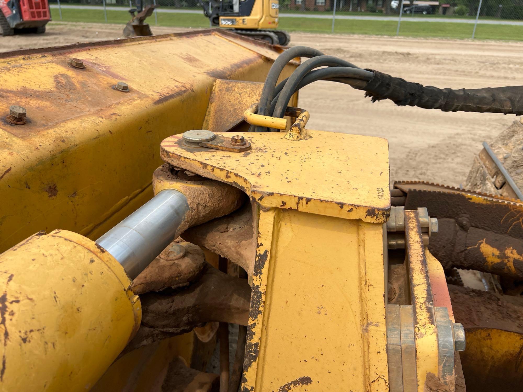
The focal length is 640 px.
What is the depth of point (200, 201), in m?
1.06
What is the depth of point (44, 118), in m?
1.11
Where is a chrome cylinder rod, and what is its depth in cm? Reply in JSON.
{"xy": [145, 231], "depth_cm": 96.7}
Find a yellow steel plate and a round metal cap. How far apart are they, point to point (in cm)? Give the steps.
Yellow steel plate: pixel (300, 172), depth: about 102.6 cm
Round metal cap: pixel (198, 136), depth: about 111.3 cm
Difference in the image plane: about 18.4 cm
Depth difference = 111.3 - 102.6 = 8.7 cm
Distance = sqrt(difference in the image plane^2 + depth difference^2) = sqrt(18.4^2 + 8.7^2) = 20.4 cm
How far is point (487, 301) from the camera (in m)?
1.52
